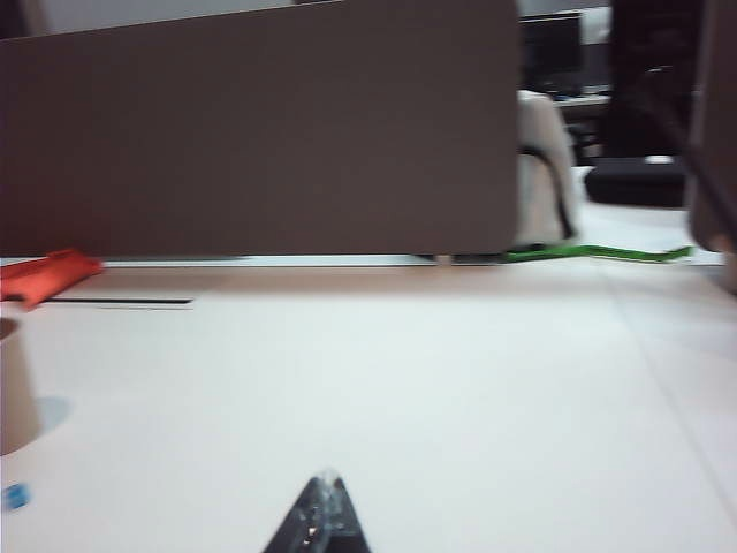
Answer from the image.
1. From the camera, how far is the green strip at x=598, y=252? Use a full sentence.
The green strip at x=598, y=252 sits 72.4 centimetres from the camera.
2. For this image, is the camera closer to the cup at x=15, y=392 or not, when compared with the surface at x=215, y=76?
Yes.
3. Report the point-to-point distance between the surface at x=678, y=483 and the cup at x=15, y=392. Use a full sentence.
distance from the surface at x=678, y=483 to the cup at x=15, y=392 is roughly 48.3 centimetres
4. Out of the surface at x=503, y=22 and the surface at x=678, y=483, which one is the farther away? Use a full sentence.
Of the surface at x=503, y=22 and the surface at x=678, y=483, the more remote from the camera is the surface at x=503, y=22.
